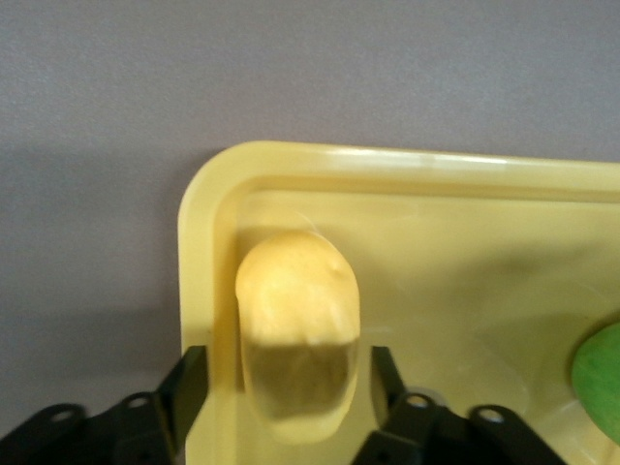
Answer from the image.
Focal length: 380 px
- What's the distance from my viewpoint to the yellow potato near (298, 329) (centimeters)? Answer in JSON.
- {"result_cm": 14.7}
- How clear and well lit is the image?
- It is fairly well lit but slightly soft, with shadows across the tray and the grey surface.
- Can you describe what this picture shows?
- A black two-fingered gripper is positioned around a smooth, oblong yellow object on a yellow tray, with part of a green object at the right edge and a grey surface behind.
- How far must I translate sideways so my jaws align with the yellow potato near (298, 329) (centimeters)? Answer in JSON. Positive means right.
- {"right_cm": 0.5}
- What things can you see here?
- Yellow tray, oblong yellow object, green rounded object, black gripper fingers, grey surface
